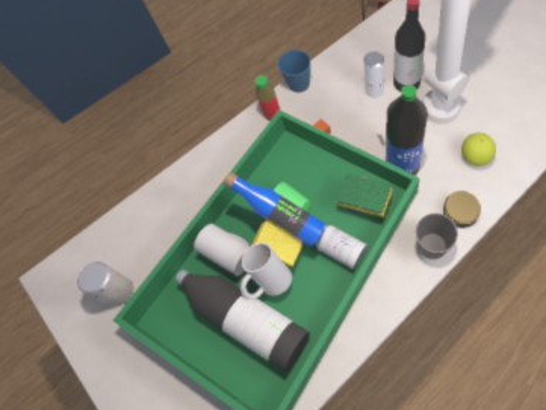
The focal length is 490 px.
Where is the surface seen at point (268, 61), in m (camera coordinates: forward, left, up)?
(2.567, 0.026, 0.765)

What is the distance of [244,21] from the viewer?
2.72 meters

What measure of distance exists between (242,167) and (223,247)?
8.38 inches

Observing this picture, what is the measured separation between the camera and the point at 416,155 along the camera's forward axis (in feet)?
3.51

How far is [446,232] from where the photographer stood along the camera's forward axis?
3.478 ft

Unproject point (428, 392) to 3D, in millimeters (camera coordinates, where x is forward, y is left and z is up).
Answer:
(1788, -569, -682)

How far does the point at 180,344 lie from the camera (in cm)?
112.3

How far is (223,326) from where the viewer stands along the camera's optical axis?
1.05 meters

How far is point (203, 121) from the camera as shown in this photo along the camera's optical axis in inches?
97.53

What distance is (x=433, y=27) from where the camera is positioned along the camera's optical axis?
1353 millimetres

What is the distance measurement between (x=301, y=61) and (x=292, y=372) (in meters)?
0.79

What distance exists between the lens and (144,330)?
115.1 centimetres

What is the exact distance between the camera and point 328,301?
1.09m

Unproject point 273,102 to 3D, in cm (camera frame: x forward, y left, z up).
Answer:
(125.1, 0.0, 26.5)
